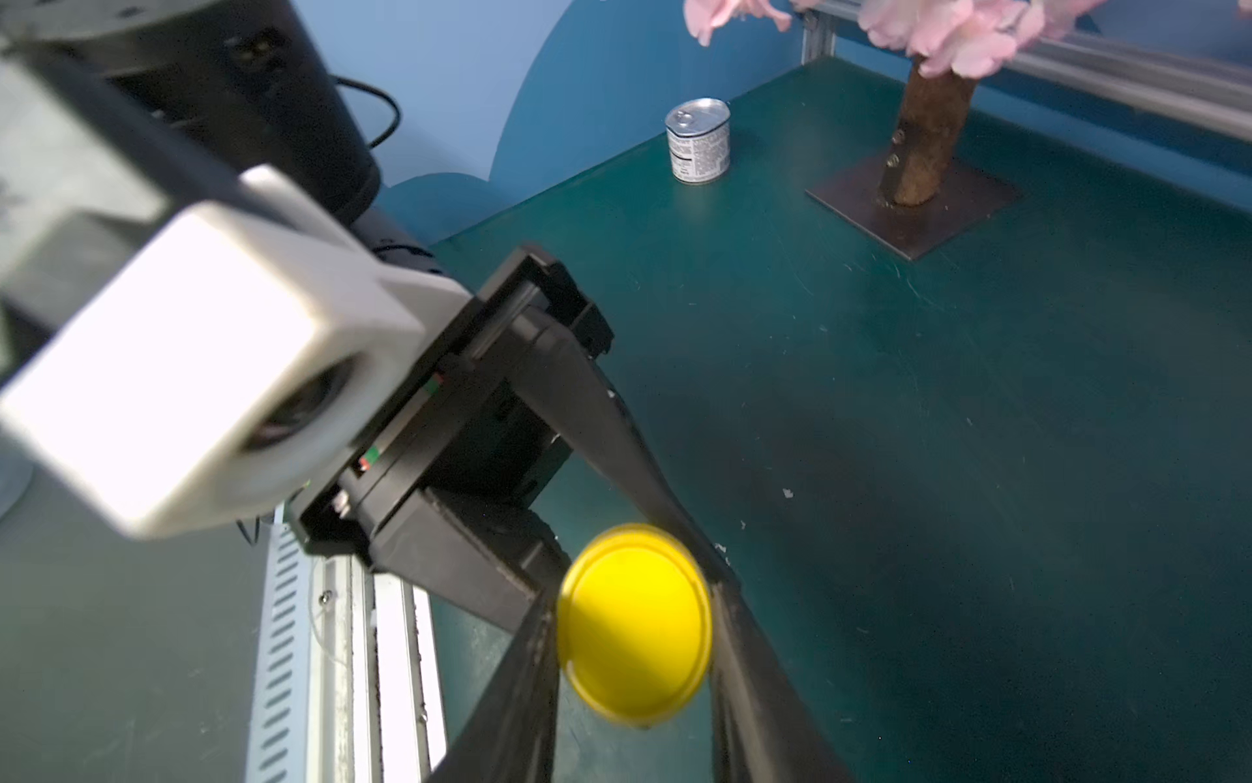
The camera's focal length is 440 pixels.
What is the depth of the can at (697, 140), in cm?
52.1
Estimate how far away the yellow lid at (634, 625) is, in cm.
8.3
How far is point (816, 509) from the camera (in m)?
0.304
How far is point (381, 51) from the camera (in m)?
0.474
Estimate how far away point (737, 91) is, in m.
0.664
